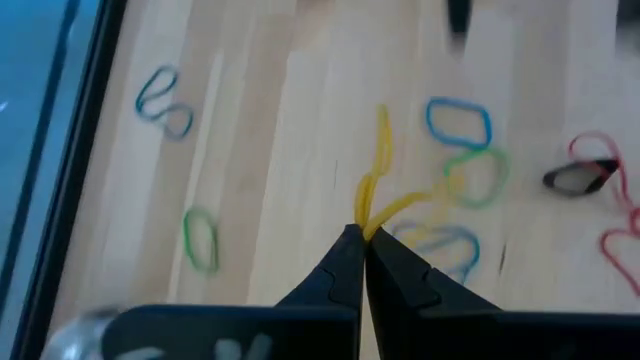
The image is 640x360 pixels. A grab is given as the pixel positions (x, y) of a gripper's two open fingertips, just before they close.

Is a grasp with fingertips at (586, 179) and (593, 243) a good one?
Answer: No

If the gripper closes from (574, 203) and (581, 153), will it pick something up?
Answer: Yes

